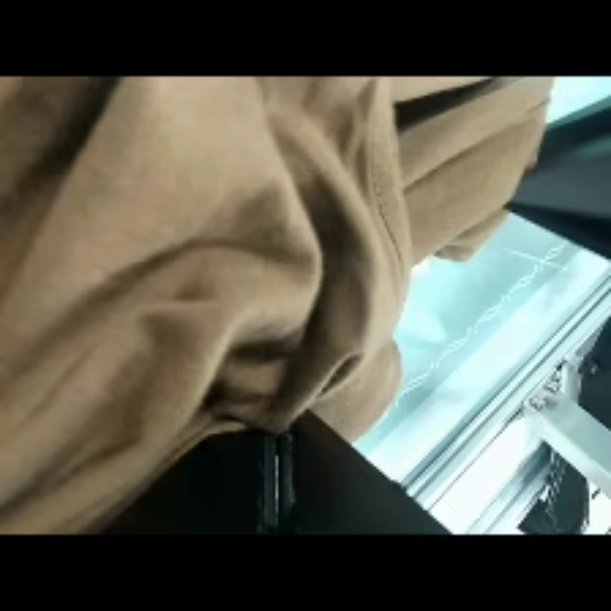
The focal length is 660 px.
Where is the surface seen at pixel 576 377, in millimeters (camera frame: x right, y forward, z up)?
(211, 472, -44)

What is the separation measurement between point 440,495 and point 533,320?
0.13m

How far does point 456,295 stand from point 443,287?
0.02m

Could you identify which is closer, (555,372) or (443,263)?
(443,263)

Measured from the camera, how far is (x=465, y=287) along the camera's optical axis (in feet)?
1.18

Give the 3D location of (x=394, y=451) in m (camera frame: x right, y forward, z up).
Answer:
(0.062, 0.369, -0.076)

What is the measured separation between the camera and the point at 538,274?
0.42 metres

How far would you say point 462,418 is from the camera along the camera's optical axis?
415mm

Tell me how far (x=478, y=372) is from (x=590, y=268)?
0.14 m

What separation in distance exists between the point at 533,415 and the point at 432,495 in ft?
0.32

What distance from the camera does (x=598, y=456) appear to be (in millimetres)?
402

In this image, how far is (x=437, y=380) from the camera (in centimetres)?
37.5

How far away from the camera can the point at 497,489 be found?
1.616 ft

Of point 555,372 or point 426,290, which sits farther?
point 555,372

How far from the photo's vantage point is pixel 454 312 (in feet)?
1.19

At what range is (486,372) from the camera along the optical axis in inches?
16.39

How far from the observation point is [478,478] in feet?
1.50

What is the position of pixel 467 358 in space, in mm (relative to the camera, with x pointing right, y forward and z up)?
(109, 391, -25)

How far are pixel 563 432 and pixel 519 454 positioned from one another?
77mm

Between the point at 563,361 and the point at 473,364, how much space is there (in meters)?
0.11
